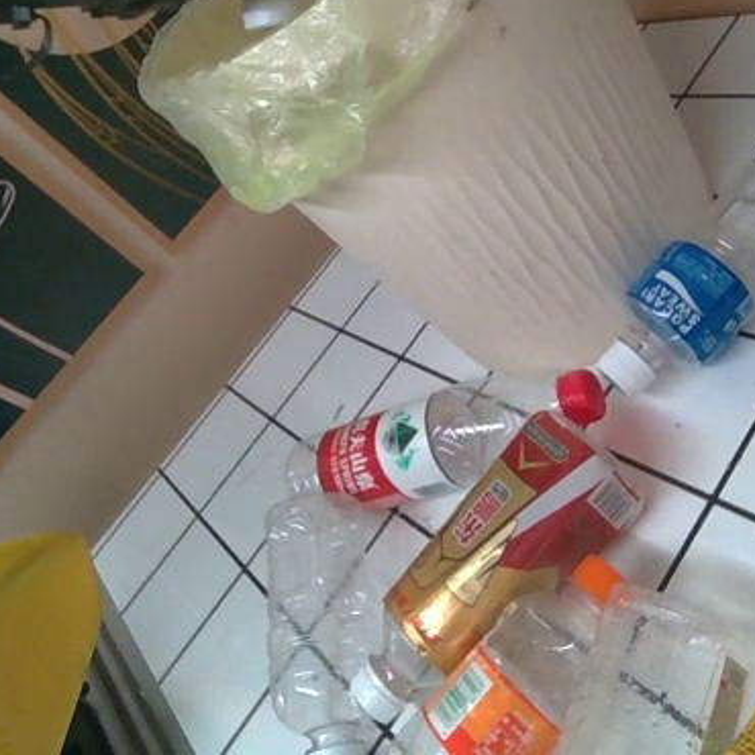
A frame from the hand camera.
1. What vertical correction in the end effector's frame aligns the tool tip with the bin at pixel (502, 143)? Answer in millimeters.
The gripper's vertical error to the bin at pixel (502, 143), expressed in its own frame, is 50 mm down.
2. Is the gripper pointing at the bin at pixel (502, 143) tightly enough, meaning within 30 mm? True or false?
False
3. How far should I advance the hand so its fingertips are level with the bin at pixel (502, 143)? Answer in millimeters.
That'd be 323 mm.
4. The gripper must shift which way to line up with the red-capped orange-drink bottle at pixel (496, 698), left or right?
Should be right.
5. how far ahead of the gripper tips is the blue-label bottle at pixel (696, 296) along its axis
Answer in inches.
The blue-label bottle at pixel (696, 296): 12.7 in.
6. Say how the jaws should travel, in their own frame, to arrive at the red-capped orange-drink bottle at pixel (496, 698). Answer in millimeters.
Move 23 mm right, 260 mm down and 170 mm forward.
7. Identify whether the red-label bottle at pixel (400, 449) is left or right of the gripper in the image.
I'd say left.
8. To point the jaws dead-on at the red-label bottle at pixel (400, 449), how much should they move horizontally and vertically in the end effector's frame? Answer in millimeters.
To center the red-label bottle at pixel (400, 449) on the tool axis, the gripper moves 28 mm left and 249 mm down.
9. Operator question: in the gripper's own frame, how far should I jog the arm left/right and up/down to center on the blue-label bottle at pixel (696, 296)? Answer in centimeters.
The sideways and vertical offset from the gripper's axis to the blue-label bottle at pixel (696, 296) is 13.8 cm right and 13.7 cm down.
